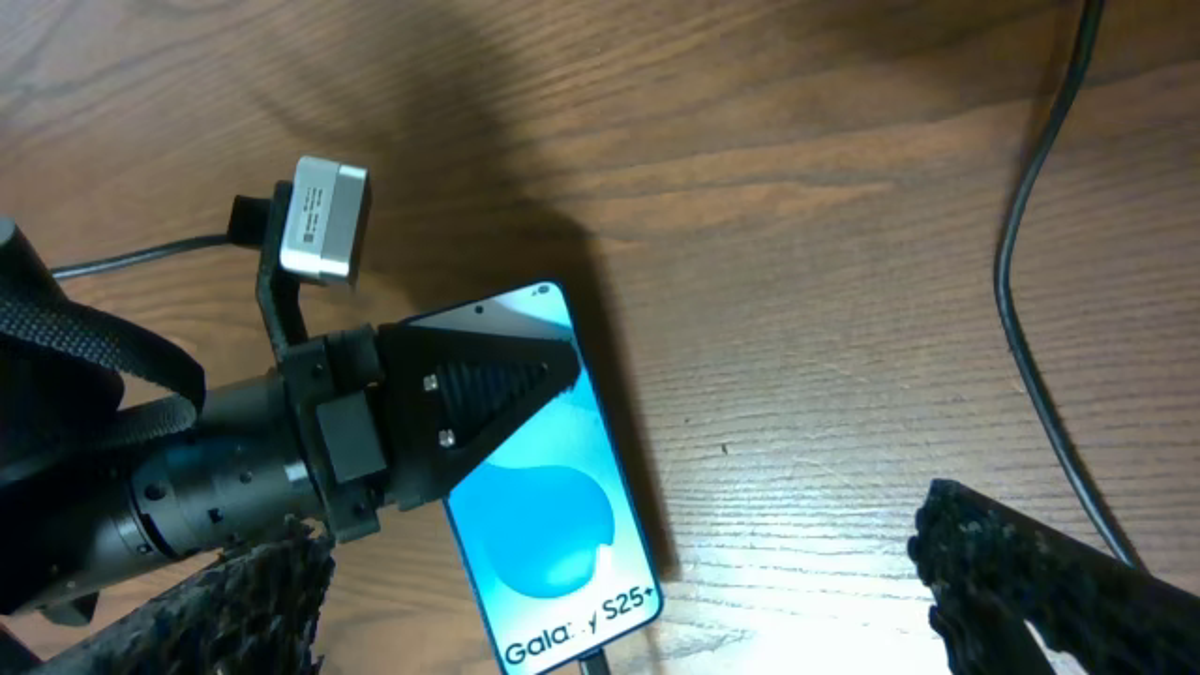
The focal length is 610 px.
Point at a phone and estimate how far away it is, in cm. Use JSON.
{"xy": [539, 509], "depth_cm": 25.9}
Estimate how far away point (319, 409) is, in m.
0.19
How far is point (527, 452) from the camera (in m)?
0.26
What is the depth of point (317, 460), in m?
0.19
